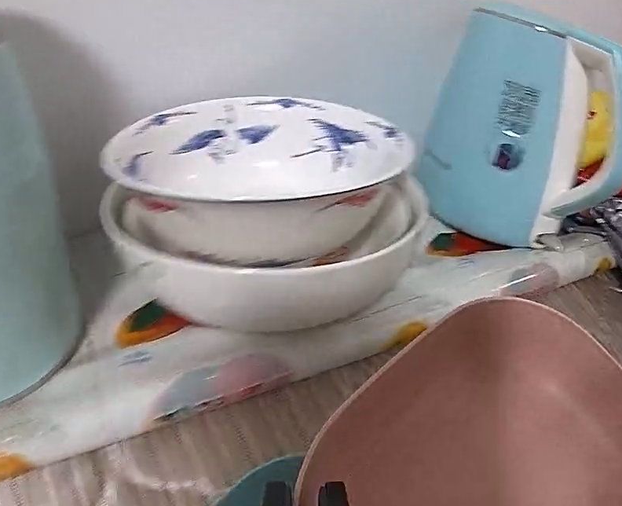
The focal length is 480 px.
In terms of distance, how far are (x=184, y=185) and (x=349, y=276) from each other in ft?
0.52

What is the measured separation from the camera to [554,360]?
0.17m

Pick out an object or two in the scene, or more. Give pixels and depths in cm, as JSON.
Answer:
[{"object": "blue kettle", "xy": [521, 126], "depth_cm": 34.9}, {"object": "pink squarish plate", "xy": [506, 457], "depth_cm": 15.3}]

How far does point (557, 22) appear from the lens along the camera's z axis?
31.9cm

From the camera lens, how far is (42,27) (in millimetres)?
255

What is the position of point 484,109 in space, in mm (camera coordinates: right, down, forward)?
(137, -121, 361)

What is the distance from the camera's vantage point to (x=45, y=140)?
299 mm

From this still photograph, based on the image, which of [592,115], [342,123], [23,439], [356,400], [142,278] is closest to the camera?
[356,400]

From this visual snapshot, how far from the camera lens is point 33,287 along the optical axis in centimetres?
22.3

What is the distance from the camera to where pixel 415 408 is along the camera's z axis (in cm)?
15.3

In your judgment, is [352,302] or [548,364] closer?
[548,364]

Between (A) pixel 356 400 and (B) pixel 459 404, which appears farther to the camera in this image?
(B) pixel 459 404

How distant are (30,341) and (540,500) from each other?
255 millimetres

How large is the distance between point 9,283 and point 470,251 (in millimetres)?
342

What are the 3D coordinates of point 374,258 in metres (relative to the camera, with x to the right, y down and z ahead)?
(0.030, 0.002, 0.233)

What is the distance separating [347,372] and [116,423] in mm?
137

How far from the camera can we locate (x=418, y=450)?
5.80 inches

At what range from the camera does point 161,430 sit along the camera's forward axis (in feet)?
0.77
